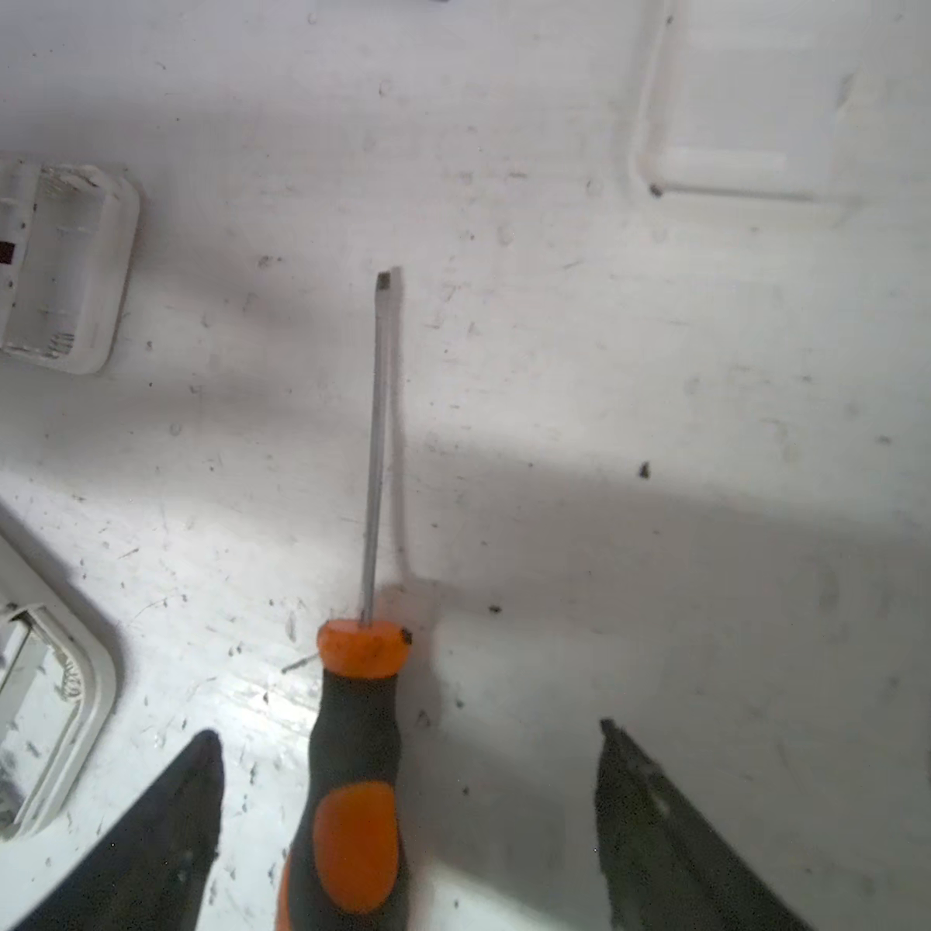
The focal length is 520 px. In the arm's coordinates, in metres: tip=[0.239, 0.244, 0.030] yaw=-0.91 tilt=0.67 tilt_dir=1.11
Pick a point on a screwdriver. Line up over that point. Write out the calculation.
Screwdriver: pixel (346, 877)
Where the gripper would land: (437, 716)
Offset right in the picture ~ -0.011 m
Offset up in the picture ~ -0.021 m
Picture right, in the arm's axes = (cos(yaw), sin(yaw)) = (cos(-0.91), sin(-0.91)) = (0.614, -0.790)
Picture up, in the arm's axes = (-sin(yaw), cos(yaw)) = (0.790, 0.614)
Move = offset right * picture right + offset up * picture up = -0.011 * (0.614, -0.790) + (-0.021) * (0.790, 0.614) = (-0.023, -0.004) m
Target = tip + move = (0.239, 0.244) + (-0.023, -0.004) = (0.216, 0.240) m
Distance to move = sqrt((-0.023)**2 + (-0.004)**2) = 0.023 m
Already lined up (within 0.02 m)? 0.023 >= 0.02, so no
